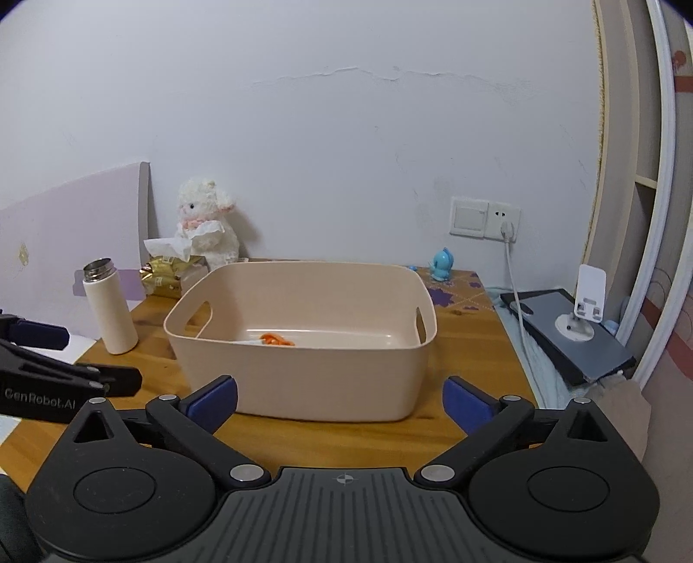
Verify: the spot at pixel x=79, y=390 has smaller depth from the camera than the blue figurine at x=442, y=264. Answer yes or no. Yes.
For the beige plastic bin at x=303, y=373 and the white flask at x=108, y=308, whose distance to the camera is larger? The white flask.
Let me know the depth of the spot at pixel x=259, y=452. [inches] 12.6 inches.
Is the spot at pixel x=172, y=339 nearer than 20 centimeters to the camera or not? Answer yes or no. No.
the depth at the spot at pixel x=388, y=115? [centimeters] 62.1 centimeters.
